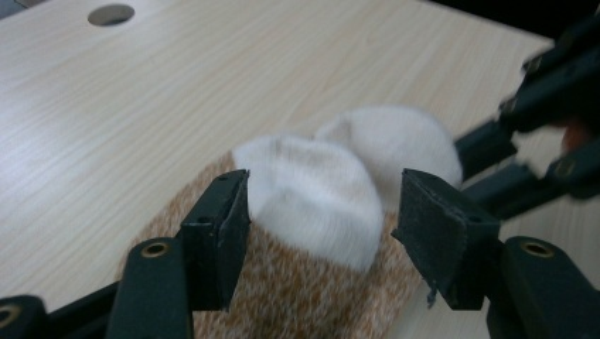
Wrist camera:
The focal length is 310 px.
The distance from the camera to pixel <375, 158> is 159 mm.
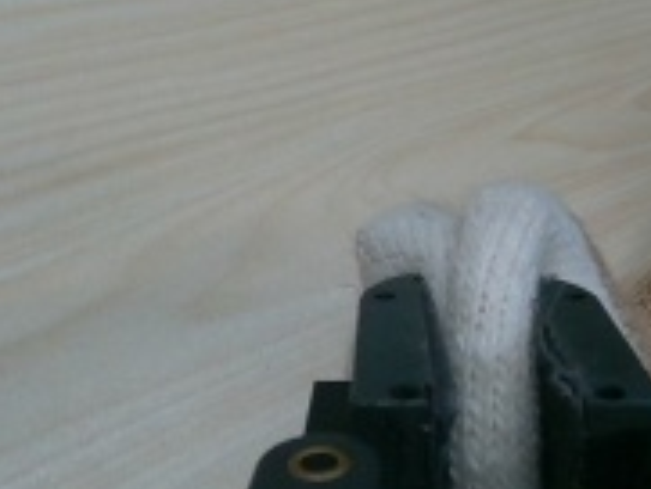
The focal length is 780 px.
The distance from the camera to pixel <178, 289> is 213 mm.
